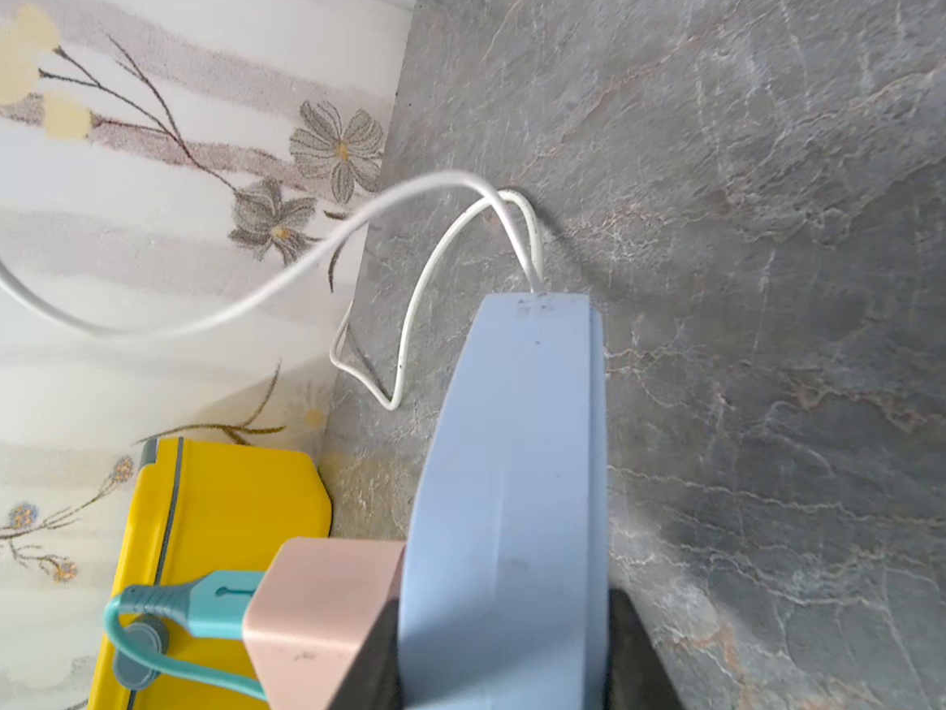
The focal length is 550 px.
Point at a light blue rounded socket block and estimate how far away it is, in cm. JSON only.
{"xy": [504, 603], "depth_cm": 7.2}
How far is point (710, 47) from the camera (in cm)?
20.3
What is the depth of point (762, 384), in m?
0.161
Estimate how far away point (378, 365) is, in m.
0.463
